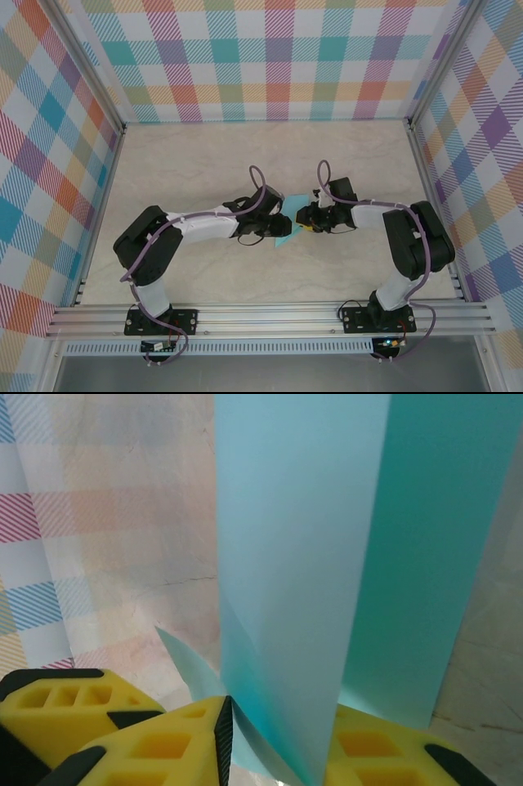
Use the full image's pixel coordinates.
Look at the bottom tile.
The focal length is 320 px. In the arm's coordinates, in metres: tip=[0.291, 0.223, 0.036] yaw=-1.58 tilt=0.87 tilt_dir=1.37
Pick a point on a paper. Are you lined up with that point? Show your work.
Paper: at (302, 541)
Spot straight below the gripper: (262, 712)
Offset right in the picture: about 0.009 m
Offset up in the picture: about 0.050 m
Picture right, in the arm's axes = (cos(yaw), sin(yaw)) = (cos(-1.58), sin(-1.58)) = (-0.009, -1.000)
Picture up, in the arm's axes = (-sin(yaw), cos(yaw)) = (1.000, -0.009)
Move = offset right * picture right + offset up * picture up = 0.009 * (-0.009, -1.000) + 0.050 * (1.000, -0.009) = (0.050, -0.009) m
New position = tip + move = (0.291, 0.223) + (0.050, -0.009) = (0.341, 0.214) m
Distance to move = sqrt(0.050^2 + (-0.009)^2) = 0.051 m
Lined up (within 0.02 m)? 0.051 >= 0.02, so no
